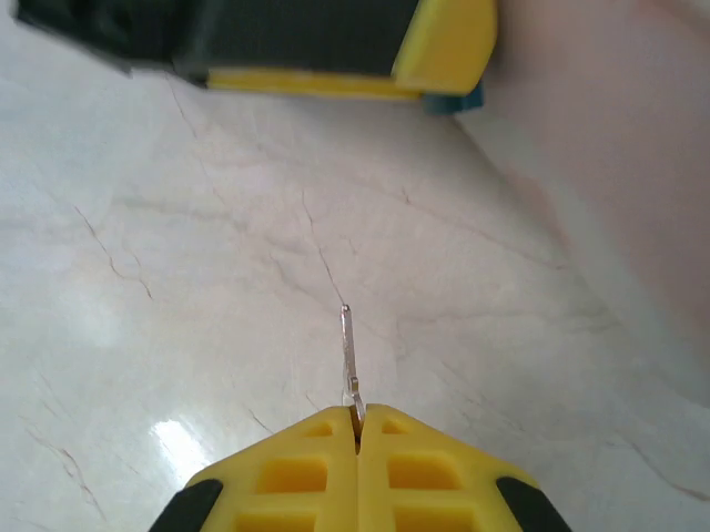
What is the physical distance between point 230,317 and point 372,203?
2.85 inches

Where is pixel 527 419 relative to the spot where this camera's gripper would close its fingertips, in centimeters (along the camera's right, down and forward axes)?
(5.3, 1.2, 4.1)

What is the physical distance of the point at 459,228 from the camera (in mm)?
163

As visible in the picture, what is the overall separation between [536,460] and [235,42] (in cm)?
13.3

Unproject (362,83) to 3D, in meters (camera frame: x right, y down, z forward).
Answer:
(0.002, -0.033, 0.078)

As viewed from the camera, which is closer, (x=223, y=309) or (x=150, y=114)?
(x=223, y=309)

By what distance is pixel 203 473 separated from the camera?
0.221 feet

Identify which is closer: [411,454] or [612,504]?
[411,454]

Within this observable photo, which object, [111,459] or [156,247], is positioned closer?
[111,459]

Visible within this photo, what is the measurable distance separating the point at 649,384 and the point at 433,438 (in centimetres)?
9.3

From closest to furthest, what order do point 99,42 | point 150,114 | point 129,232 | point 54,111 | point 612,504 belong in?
1. point 99,42
2. point 612,504
3. point 129,232
4. point 150,114
5. point 54,111

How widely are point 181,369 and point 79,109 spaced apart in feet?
0.57

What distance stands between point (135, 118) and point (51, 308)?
106 millimetres

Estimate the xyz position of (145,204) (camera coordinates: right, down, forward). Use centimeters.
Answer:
(-9.6, -3.0, 20.4)

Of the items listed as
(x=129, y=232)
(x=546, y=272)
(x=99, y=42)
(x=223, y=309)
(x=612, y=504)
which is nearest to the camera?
(x=99, y=42)

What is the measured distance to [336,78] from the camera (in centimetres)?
7.4

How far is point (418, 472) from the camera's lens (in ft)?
0.24

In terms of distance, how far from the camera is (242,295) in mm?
174

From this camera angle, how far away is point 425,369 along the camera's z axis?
0.15m

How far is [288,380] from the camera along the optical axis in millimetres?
156

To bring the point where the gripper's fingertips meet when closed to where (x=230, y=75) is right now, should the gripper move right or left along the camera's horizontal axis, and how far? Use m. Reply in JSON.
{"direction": "left", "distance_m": 0.021}

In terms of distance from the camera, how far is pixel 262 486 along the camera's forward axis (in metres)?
0.07

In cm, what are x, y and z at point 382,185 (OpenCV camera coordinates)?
(1.3, -3.3, 17.8)

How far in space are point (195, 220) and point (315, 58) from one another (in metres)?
0.14

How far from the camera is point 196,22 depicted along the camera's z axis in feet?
0.21

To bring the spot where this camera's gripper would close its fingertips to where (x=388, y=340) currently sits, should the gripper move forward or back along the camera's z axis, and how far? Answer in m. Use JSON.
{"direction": "forward", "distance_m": 0.060}

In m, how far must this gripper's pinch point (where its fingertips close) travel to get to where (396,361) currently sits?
0.06
